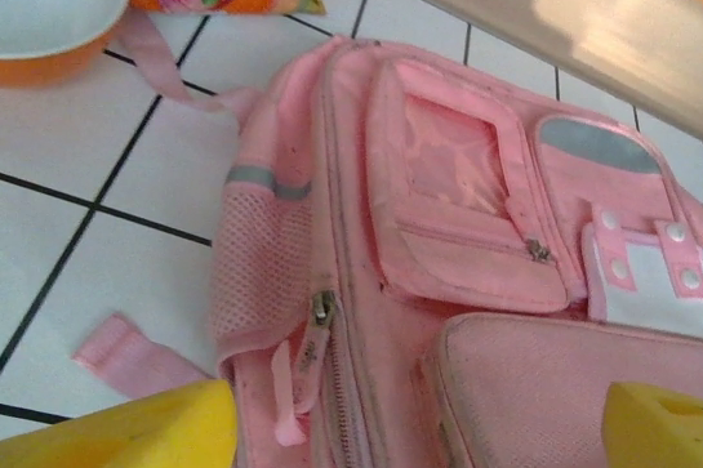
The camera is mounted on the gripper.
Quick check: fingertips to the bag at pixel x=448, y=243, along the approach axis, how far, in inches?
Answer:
5.7 inches
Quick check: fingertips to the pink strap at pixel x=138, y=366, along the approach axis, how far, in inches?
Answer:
4.4 inches
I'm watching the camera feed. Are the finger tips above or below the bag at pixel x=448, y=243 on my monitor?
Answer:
Below
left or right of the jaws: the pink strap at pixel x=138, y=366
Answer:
Left
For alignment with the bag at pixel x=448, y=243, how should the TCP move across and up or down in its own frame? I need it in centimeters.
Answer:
Right: 1.6 centimeters and down: 4.6 centimeters
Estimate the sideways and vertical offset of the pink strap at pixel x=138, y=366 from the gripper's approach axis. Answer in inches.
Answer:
Left: 5.0 inches and down: 3.6 inches
